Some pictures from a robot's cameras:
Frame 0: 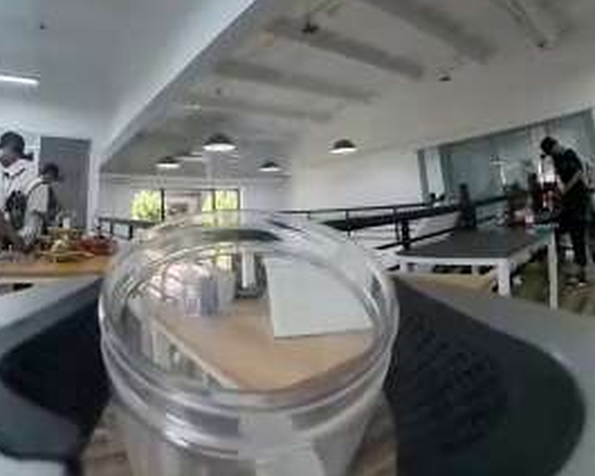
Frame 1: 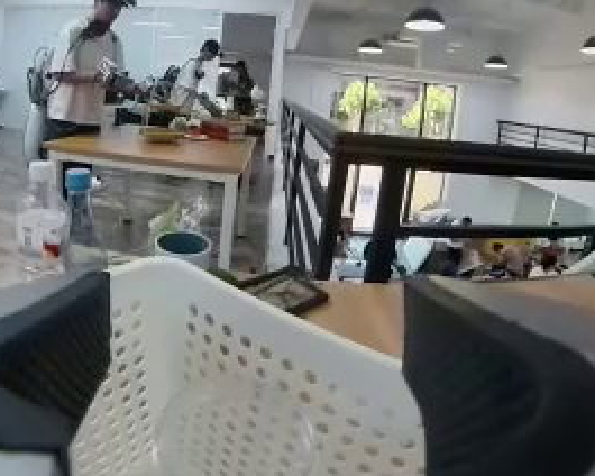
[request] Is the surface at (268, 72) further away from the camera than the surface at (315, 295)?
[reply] yes
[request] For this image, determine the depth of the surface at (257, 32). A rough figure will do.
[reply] 4.5 m
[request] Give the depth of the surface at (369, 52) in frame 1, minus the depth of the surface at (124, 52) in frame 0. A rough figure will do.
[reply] 1.9 m
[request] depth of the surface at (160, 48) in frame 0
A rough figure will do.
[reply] 2.6 m
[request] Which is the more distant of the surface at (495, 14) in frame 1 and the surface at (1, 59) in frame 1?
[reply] the surface at (495, 14) in frame 1
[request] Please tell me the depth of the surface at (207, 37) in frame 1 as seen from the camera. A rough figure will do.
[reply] 4.5 m
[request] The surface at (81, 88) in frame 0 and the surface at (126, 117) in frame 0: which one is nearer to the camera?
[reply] the surface at (126, 117) in frame 0
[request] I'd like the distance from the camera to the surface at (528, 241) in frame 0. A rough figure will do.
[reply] 2.2 m
